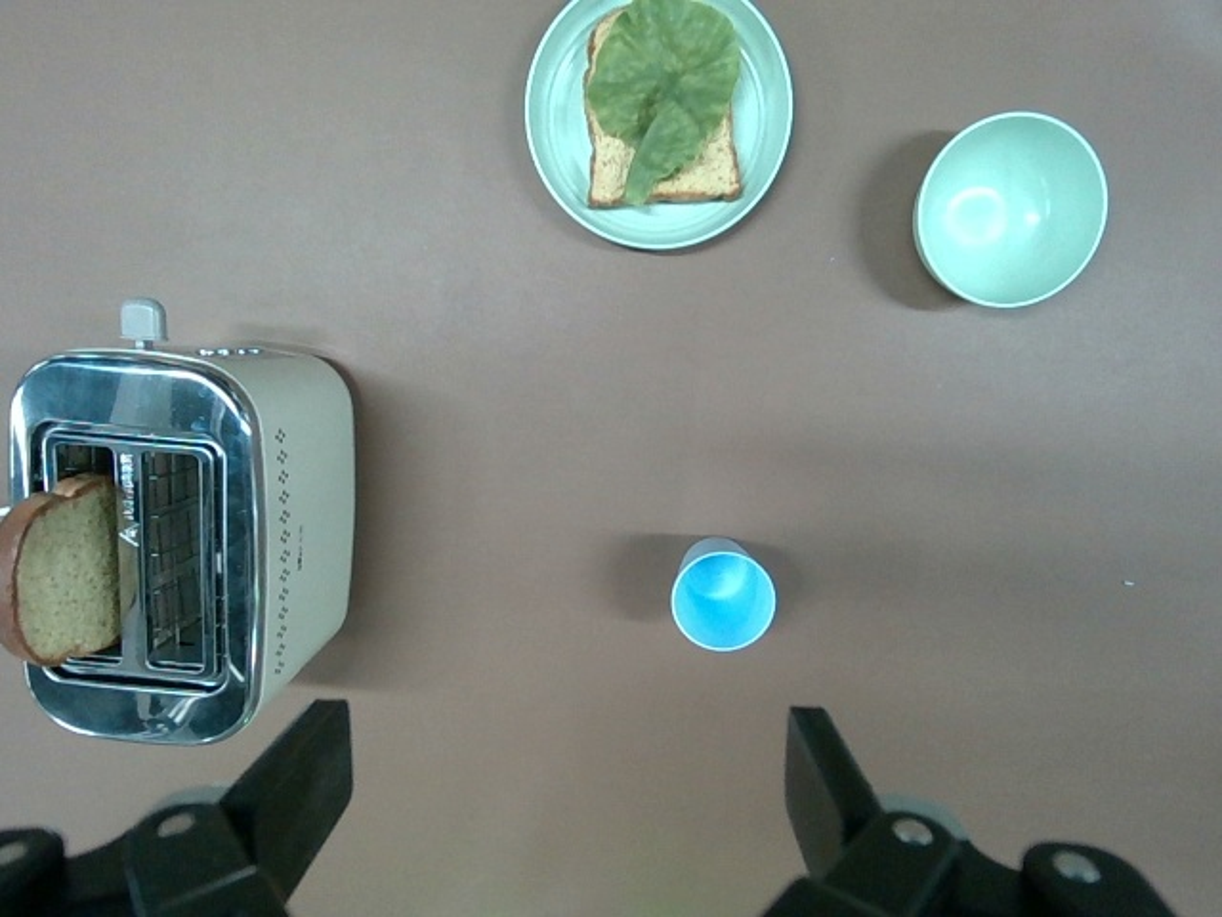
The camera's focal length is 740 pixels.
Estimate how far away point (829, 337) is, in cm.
59.5
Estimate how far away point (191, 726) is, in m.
0.474
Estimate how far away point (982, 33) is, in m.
0.555
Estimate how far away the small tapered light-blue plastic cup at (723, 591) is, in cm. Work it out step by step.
Physical span ≈ 8.7 cm
Opposite edges: (723, 539), (723, 650)
Apparent span = 650 - 539 = 111 px
Depth = focal length · physical span / apparent span = 740 · 8.7 / 111 = 58.0 cm
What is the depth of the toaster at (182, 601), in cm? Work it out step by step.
Physical span ≈ 25.2 cm
Opposite edges: (182, 352), (182, 744)
Apparent span = 744 - 352 = 392 px
Depth = focal length · physical span / apparent span = 740 · 25.2 / 392 = 47.6 cm
